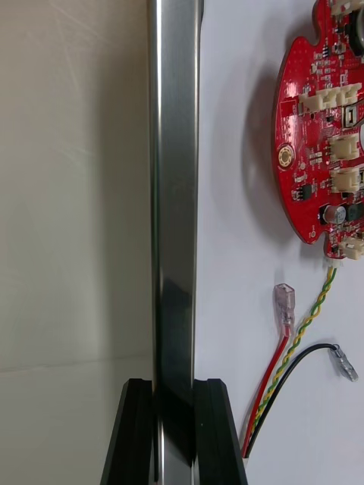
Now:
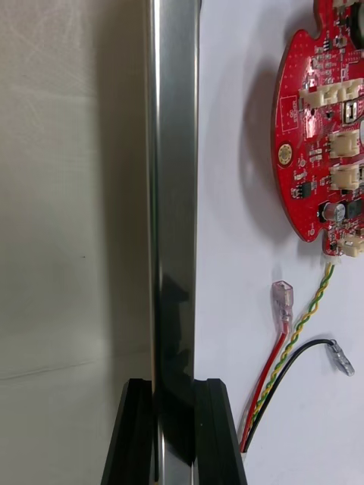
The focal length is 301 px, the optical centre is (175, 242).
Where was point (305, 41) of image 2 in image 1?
moved
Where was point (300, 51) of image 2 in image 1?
moved
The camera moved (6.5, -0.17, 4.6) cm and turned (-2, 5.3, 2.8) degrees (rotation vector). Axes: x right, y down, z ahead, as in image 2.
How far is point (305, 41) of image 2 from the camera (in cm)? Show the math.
In image 1: it moved, so can't triangulate
Depth ≈ 10.4 cm
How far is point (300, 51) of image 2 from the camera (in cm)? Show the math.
In image 1: it moved, so can't triangulate
Depth ≈ 10.5 cm
